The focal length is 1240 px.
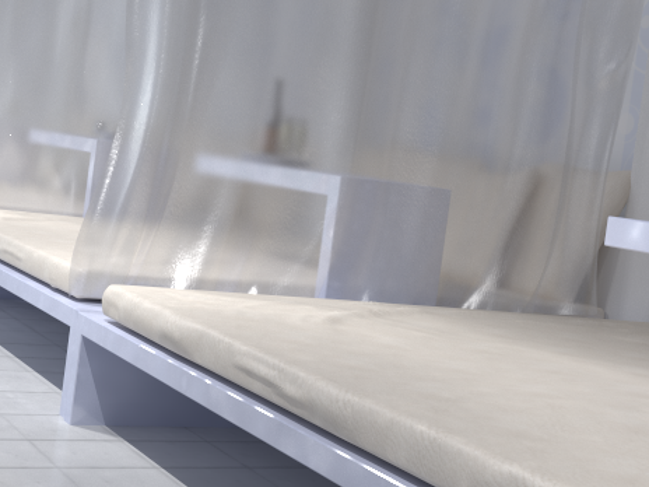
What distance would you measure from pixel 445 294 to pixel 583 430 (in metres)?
1.88

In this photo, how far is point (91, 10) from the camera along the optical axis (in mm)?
5514

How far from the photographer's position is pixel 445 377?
2450mm

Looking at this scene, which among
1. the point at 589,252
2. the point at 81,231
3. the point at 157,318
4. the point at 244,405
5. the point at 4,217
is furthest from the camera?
the point at 4,217

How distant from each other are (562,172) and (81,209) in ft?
7.85

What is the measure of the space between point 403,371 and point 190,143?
4.12 ft

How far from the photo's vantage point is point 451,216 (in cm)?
390

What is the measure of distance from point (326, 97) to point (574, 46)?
0.91 m

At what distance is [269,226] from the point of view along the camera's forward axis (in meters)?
3.63

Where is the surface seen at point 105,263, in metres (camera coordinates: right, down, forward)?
(-0.60, 0.06, 3.37)

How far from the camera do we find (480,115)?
3893mm

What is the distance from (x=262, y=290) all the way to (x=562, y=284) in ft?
3.77

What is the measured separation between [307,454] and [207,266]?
4.30ft

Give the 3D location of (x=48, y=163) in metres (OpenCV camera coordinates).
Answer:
(-1.24, -0.36, 5.51)

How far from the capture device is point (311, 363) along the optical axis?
7.90ft

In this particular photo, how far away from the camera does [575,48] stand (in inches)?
159

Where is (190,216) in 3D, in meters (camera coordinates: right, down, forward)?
(-0.38, -0.08, 3.48)

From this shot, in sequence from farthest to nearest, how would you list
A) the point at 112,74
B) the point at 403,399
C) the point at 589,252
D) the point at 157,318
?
the point at 112,74 → the point at 589,252 → the point at 157,318 → the point at 403,399

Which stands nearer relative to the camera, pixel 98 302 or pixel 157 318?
pixel 157 318

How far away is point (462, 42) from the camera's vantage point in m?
3.84

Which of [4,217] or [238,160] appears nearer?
[238,160]

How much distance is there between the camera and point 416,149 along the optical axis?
3.86m

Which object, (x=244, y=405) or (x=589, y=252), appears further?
(x=589, y=252)
